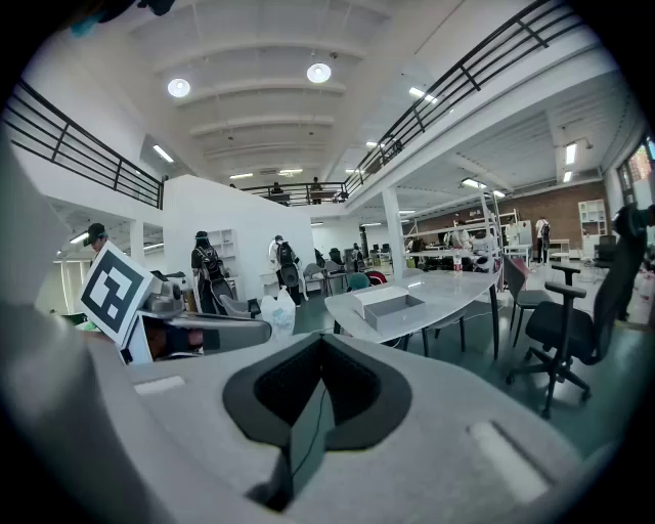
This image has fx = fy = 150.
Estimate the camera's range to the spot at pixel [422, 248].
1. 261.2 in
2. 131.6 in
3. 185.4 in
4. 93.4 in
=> 2
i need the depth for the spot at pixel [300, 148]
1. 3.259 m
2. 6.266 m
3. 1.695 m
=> 2
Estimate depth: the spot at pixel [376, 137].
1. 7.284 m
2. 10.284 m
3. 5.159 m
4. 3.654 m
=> 3
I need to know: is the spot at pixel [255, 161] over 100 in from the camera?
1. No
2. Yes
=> 2
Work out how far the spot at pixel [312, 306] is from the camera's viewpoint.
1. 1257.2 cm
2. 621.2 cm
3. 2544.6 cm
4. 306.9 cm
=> 4
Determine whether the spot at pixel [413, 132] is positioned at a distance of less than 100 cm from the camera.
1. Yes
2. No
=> 2
